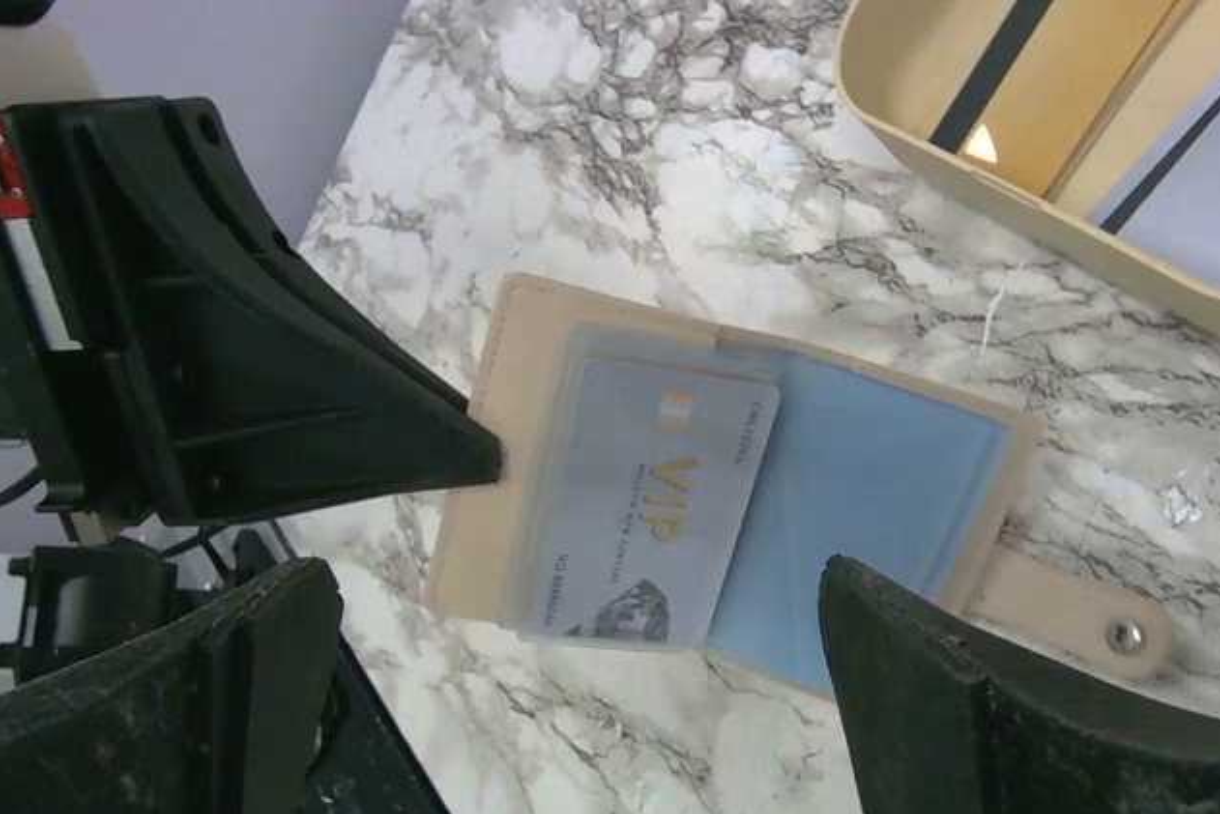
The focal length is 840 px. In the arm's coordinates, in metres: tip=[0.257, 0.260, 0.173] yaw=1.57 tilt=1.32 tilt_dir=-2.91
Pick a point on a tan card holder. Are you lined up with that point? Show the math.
Tan card holder: at (1074, 613)
Where the gripper would land, going straight down: (932, 661)
Error right in the picture ≈ 0.043 m
Error up in the picture ≈ 0.009 m
Picture right, in the arm's axes = (cos(yaw), sin(yaw)) = (cos(1.57), sin(1.57)) = (0.001, 1.000)
Picture up, in the arm's axes = (-sin(yaw), cos(yaw)) = (-1.000, 0.001)
Move = error right × picture right + error up × picture up = 0.043 × (0.001, 1.000) + 0.009 × (-1.000, 0.001) = (-0.009, 0.043) m
Target = tip + move = (0.257, 0.260) + (-0.009, 0.043) = (0.248, 0.303) m
Length of the move = √((-0.009)² + 0.043²) = 0.044 m
Lined up (within 0.02 m)? 0.044 ≥ 0.02, so no
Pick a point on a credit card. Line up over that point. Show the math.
Credit card: at (652, 474)
Where the gripper would land, going straight down: (932, 661)
Error right in the picture ≈ -0.027 m
Error up in the picture ≈ 0.041 m
Picture right, in the arm's axes = (cos(yaw), sin(yaw)) = (cos(1.57), sin(1.57)) = (0.001, 1.000)
Picture up, in the arm's axes = (-sin(yaw), cos(yaw)) = (-1.000, 0.001)
Move = error right × picture right + error up × picture up = -0.027 × (0.001, 1.000) + 0.041 × (-1.000, 0.001) = (-0.041, -0.027) m
Target = tip + move = (0.257, 0.260) + (-0.041, -0.027) = (0.216, 0.233) m
Length of the move = √((-0.041)² + (-0.027)²) = 0.049 m
Lined up before moving (within 0.02 m)? 0.049 ≥ 0.02, so no
